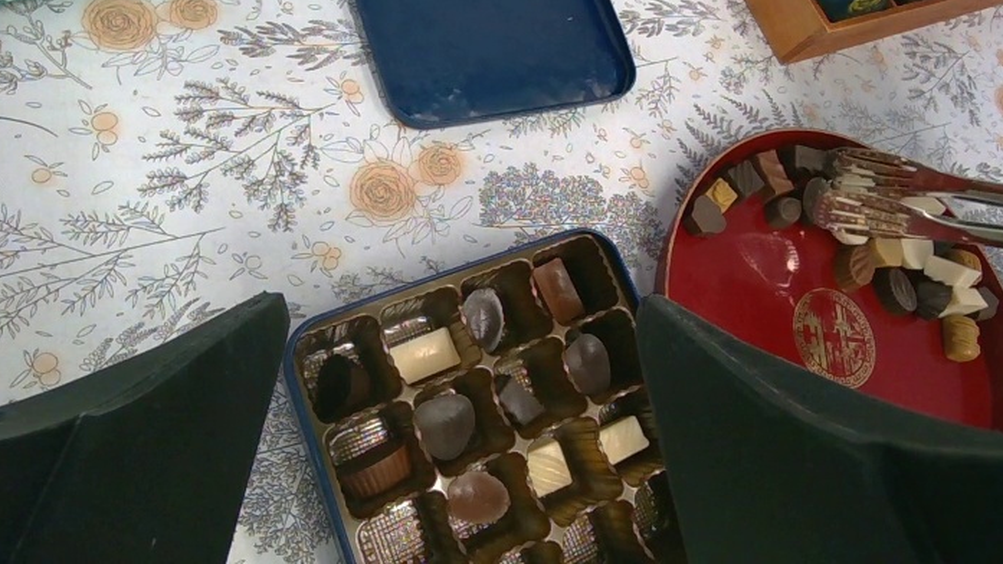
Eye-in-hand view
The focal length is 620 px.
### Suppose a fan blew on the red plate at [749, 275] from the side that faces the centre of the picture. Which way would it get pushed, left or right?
right

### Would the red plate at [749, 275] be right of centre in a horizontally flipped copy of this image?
no

